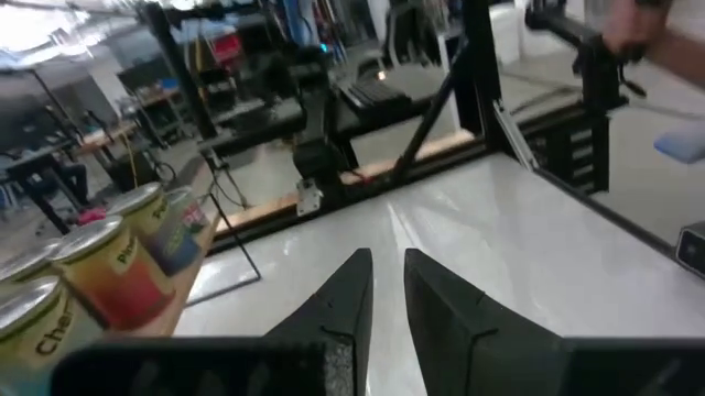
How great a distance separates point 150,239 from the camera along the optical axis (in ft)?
1.297

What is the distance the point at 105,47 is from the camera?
4.148 meters

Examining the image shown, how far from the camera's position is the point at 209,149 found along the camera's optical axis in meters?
1.091

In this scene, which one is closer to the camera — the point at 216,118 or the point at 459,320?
the point at 459,320

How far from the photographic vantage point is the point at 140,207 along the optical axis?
0.388 m

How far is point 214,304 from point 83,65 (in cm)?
487.5

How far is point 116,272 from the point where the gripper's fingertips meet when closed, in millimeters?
321

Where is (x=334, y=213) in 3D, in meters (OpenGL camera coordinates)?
(-0.044, -0.026, -0.738)

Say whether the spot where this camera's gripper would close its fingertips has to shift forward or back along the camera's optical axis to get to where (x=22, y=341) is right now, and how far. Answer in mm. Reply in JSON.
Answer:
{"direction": "forward", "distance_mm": 124}

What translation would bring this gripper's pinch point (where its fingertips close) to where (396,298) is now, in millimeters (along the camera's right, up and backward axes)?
(44, -111, -369)

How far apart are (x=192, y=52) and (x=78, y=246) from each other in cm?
90.4

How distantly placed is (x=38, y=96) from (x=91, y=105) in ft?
1.562

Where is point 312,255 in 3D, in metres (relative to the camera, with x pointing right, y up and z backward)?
(-0.077, -0.096, -0.632)

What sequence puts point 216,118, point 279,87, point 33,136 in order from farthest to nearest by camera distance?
point 33,136
point 216,118
point 279,87

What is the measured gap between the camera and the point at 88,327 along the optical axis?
10.76 inches

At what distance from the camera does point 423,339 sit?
0.277 feet

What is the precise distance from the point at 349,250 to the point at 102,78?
4.925 m

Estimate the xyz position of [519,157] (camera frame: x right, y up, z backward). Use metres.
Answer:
(0.306, 0.082, -0.666)

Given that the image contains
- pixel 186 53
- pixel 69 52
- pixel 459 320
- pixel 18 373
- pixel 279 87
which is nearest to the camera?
pixel 459 320

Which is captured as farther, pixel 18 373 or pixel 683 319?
pixel 683 319

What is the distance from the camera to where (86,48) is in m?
4.072

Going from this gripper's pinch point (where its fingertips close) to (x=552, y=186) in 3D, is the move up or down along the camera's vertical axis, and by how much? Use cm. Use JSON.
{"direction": "up", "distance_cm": 4.4}

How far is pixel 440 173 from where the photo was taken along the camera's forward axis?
74.3 centimetres

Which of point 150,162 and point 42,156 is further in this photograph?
point 150,162

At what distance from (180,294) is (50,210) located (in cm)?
441.9

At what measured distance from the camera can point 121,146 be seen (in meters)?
4.171

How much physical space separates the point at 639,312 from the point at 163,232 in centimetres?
50.9
